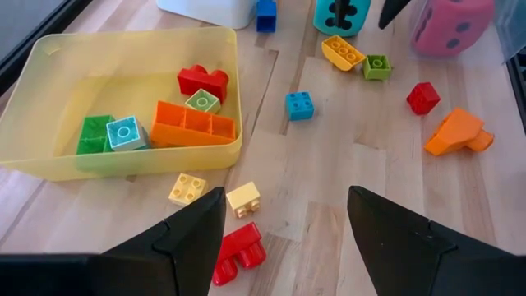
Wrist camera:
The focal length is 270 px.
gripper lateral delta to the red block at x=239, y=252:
4 centimetres left
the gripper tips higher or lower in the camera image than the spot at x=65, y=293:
higher
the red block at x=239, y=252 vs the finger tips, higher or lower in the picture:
lower
